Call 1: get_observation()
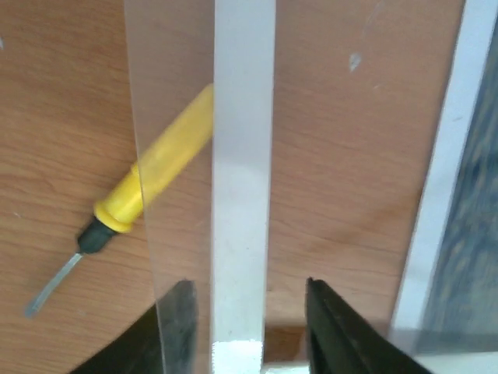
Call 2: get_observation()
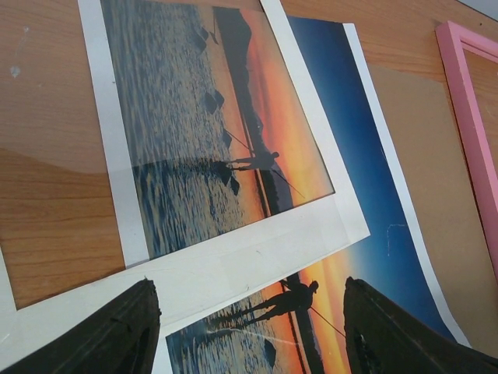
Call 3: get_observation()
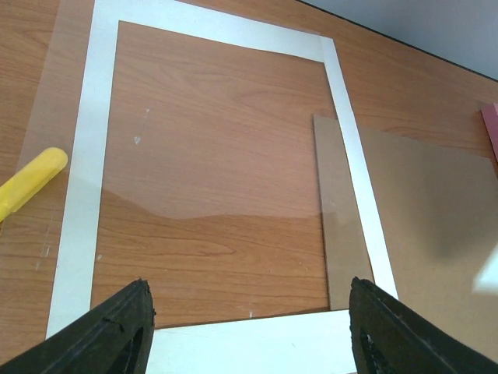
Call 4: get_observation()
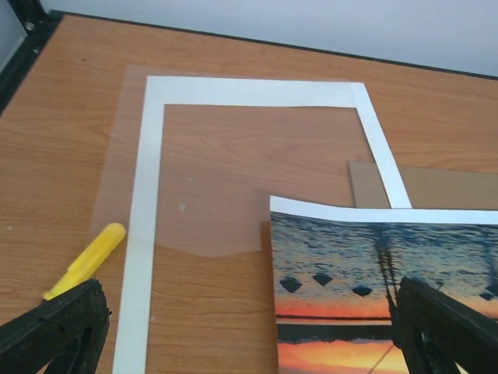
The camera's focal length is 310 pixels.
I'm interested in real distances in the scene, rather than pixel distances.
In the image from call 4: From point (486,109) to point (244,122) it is 36.2 centimeters.
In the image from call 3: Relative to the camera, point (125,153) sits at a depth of 26.9 centimeters.
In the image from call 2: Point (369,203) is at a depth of 30.9 centimeters.
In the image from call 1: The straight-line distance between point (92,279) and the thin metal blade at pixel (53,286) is 2.1 centimeters.
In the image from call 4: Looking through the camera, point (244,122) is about 38.0 centimeters away.
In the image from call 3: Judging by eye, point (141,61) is 31.2 centimeters from the camera.
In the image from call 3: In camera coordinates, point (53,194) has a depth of 23.7 centimeters.
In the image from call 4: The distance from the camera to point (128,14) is 47.0 centimeters.
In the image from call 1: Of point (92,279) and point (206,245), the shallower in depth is point (206,245).
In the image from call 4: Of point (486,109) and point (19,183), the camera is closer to point (19,183).
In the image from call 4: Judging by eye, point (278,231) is 29.3 centimeters from the camera.
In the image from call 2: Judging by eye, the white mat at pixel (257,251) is 24.4 centimeters from the camera.
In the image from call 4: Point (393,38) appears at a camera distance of 46.8 centimeters.
